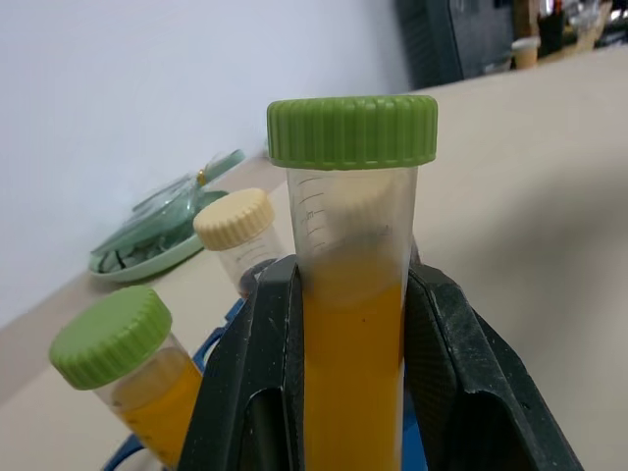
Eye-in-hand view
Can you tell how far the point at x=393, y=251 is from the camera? 7.8cm
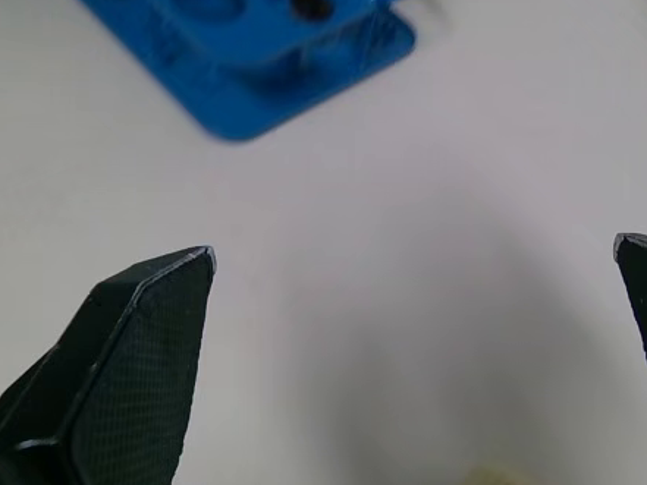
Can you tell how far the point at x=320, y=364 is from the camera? 19.6cm
